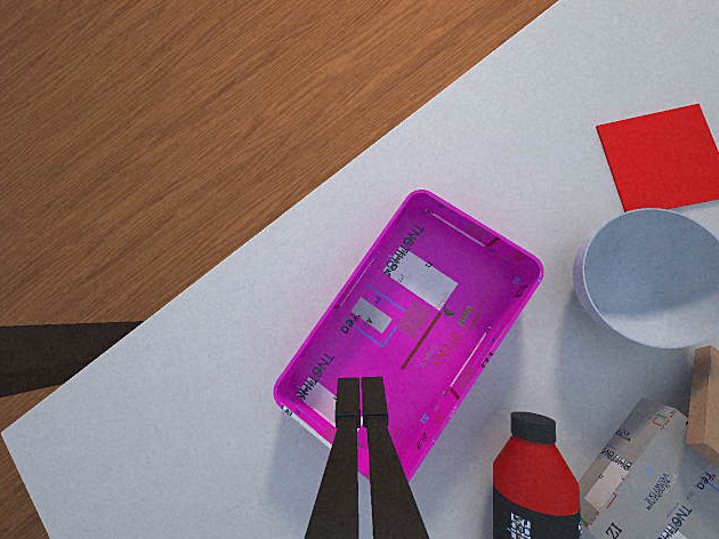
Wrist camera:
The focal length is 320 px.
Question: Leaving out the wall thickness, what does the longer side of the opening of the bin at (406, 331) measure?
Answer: 20.7 centimetres

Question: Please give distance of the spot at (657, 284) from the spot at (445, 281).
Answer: 17.5 centimetres

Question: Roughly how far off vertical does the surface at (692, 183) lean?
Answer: 90 degrees

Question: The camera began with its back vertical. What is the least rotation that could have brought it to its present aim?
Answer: 81 degrees

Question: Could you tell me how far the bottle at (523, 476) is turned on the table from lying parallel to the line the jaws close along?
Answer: 85 degrees

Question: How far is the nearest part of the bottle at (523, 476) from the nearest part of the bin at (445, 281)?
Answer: 4.0 centimetres

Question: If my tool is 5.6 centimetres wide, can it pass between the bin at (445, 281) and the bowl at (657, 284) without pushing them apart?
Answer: no

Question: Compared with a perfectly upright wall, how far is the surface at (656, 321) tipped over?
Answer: 43 degrees

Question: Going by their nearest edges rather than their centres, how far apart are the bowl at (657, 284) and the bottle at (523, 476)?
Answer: 7.9 centimetres

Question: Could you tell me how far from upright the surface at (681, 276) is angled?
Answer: 40 degrees

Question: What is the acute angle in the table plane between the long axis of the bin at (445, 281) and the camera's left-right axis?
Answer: 55 degrees

